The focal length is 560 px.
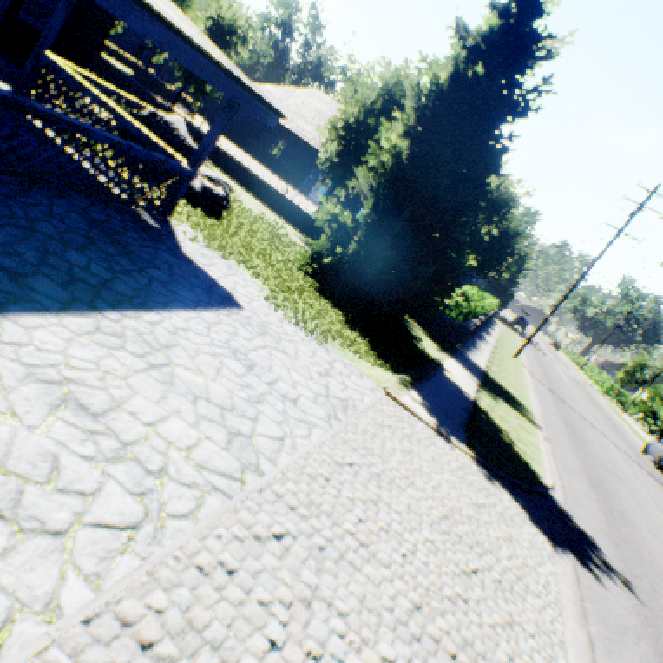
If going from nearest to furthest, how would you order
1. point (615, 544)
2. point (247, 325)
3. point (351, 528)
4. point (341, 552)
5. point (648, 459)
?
point (341, 552) → point (351, 528) → point (247, 325) → point (615, 544) → point (648, 459)

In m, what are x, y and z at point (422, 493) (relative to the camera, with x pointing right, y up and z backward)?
(1.09, -1.97, -7.21)

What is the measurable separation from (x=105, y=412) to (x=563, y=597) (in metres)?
6.09

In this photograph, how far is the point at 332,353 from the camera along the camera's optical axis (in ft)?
33.2

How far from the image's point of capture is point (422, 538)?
242 inches

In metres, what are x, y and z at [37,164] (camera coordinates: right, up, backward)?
(-4.25, 2.42, -7.51)

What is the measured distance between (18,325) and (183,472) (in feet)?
6.27

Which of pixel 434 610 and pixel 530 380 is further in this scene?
pixel 530 380

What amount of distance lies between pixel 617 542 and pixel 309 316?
7444 mm

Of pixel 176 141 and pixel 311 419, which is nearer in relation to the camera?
pixel 311 419

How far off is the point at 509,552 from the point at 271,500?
155 inches

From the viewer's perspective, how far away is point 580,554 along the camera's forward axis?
9.46 metres

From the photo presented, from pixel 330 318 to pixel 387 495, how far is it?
568cm

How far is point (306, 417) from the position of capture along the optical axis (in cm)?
699

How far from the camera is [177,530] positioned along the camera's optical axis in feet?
12.9

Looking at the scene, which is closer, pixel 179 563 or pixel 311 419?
pixel 179 563

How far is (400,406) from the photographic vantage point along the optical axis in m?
9.95

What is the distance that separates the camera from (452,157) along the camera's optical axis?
15078 millimetres

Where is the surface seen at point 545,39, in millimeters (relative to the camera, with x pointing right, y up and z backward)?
(5641, 7806, -14488)

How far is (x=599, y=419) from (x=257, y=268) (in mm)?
29903

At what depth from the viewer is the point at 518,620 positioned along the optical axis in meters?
6.06

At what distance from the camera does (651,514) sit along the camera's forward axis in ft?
56.7

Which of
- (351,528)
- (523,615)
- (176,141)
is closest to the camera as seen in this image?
(351,528)
